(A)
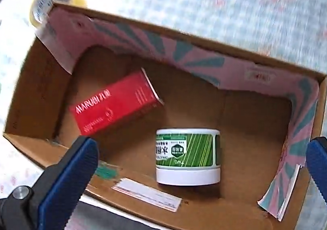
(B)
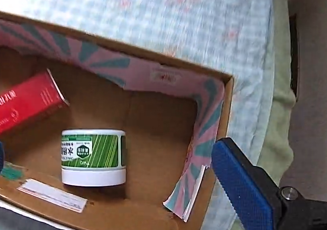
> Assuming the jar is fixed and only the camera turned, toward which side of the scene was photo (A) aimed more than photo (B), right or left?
left
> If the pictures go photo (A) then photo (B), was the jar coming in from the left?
no
